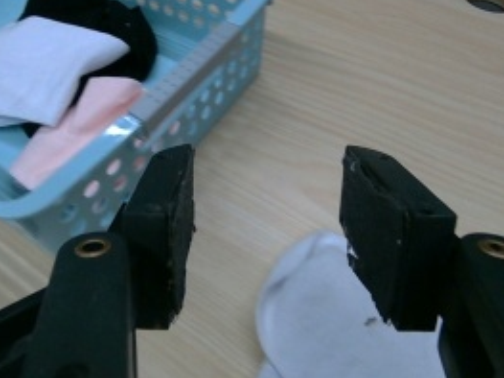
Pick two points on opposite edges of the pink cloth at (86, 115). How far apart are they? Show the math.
Real size ≈ 8.9 cm
Edges: (18, 182), (125, 79)
Apparent size = √((125 - 18)² + (182 - 79)²) = 149 px
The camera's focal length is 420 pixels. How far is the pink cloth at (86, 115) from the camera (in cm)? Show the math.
Depth = focal length × real size / apparent size = 420 × 8.9 / 149 = 25.1 cm
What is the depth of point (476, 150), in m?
0.270
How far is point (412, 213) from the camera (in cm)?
6.9
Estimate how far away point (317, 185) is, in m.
0.257
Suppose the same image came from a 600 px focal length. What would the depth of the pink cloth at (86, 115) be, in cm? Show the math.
Depth = focal length × real size / apparent size = 600 × 8.9 / 149 = 35.8 cm
